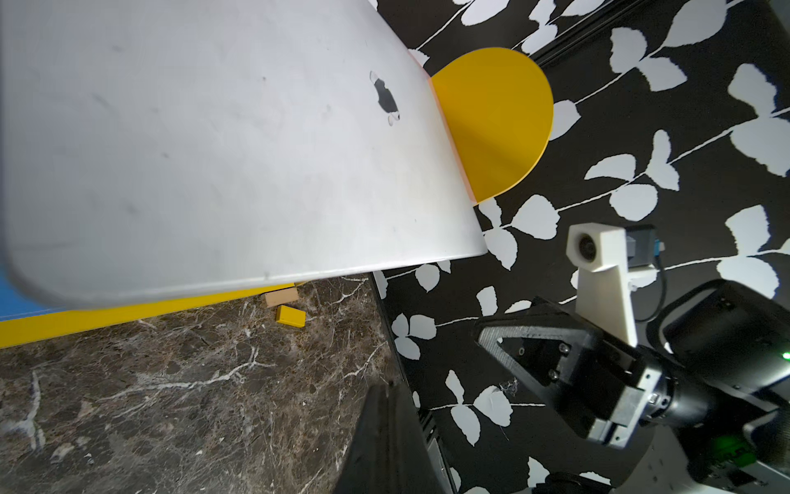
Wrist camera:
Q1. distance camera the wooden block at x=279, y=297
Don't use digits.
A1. five hundred forty millimetres

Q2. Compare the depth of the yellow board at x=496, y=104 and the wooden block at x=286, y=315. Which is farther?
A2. the wooden block

